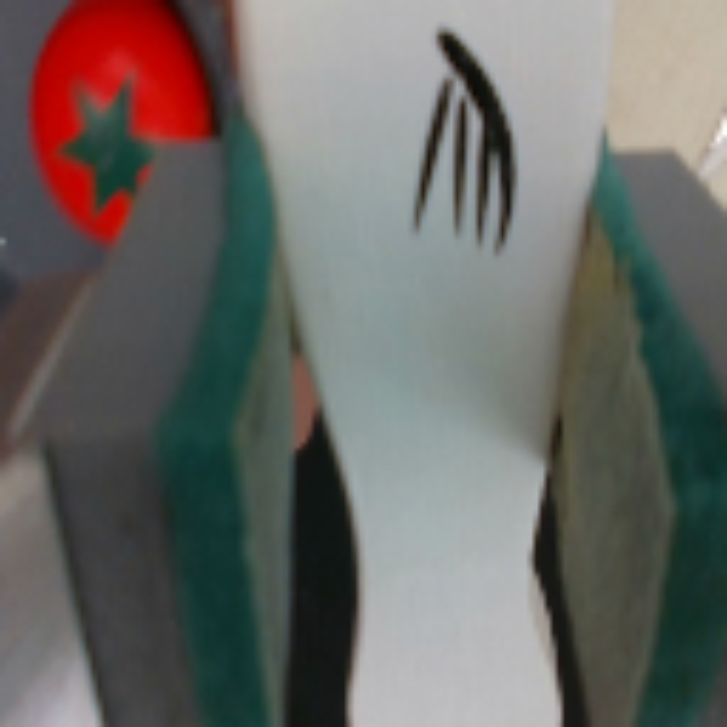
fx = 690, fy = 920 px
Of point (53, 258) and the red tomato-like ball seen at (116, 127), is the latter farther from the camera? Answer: no
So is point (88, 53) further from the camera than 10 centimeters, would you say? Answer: yes
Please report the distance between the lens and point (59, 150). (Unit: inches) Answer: 9.8 inches
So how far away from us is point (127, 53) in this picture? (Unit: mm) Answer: 237 millimeters
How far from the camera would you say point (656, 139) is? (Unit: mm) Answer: 276 millimeters
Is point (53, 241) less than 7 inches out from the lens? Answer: no
